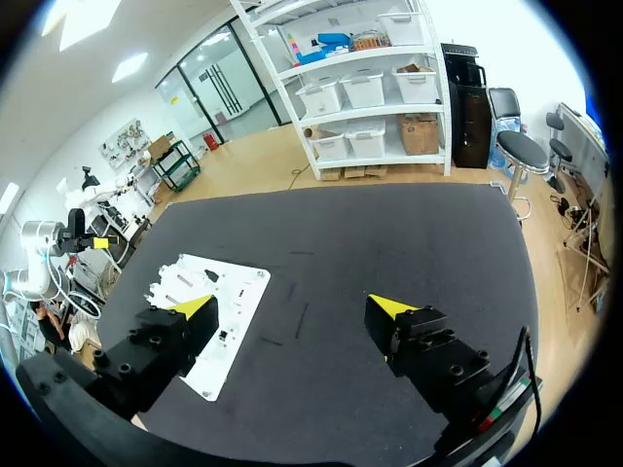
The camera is 28 cm above the work surface.
